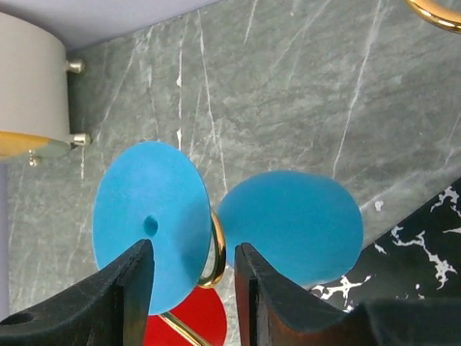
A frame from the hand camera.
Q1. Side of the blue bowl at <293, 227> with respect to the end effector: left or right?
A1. Right

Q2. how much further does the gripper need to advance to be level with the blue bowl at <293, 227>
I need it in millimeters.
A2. About 41 mm

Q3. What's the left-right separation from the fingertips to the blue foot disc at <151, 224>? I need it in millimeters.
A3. 23 mm to the left

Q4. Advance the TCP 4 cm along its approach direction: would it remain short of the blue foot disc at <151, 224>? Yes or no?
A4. No

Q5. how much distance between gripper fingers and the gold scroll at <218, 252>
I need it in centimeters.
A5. About 1.0 cm

